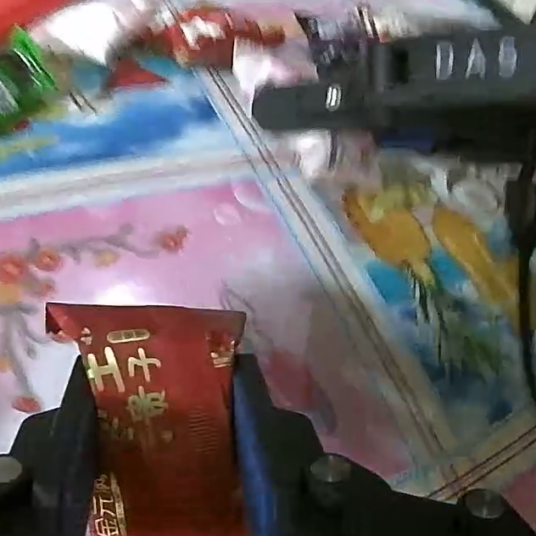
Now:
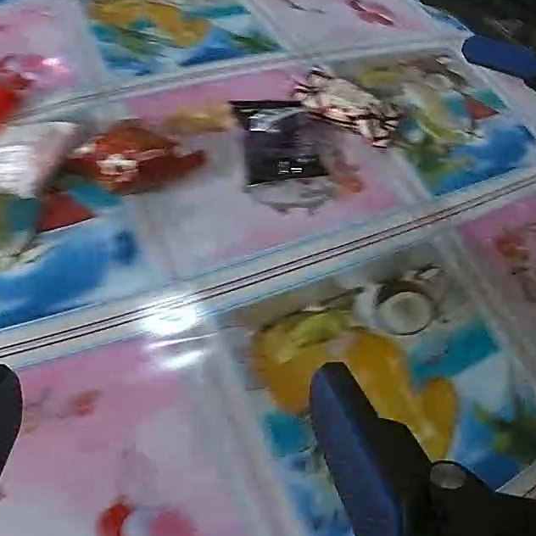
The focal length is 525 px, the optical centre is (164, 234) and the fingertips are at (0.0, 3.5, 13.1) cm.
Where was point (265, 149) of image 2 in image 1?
[332, 49]
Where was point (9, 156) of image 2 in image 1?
[85, 17]
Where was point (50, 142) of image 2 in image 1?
[127, 11]
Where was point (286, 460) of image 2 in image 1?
[395, 309]
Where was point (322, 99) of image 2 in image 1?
[376, 23]
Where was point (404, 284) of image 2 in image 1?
[471, 175]
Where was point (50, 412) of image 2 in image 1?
[132, 246]
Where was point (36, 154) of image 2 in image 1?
[117, 14]
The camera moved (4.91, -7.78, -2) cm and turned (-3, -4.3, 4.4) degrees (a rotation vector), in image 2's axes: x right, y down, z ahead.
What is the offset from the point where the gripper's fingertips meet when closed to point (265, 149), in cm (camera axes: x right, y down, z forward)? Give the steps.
In image 1: (332, 49)
Lens distortion: too large to triangulate
Estimated depth ≈ 27.0 cm
Right of the camera ≈ 5.3 cm
Down from the camera ≈ -4.5 cm
Offset = (right, down, depth) - fingertips = (5.3, -4.5, 27.0) - (0.0, 3.5, 13.1) = (5.3, -8.0, 13.9) cm
Between the fingers? no
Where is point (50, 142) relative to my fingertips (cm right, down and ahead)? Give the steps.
In image 1: (127, 11)
Lens distortion: too large to triangulate
Estimated depth ≈ 26.0 cm
Right of the camera ≈ -5.8 cm
Down from the camera ≈ -4.7 cm
Offset = (right, down, depth) - fingertips = (-5.8, -4.7, 26.0) - (0.0, 3.5, 13.1) = (-5.8, -8.2, 12.9) cm
Between the fingers? no
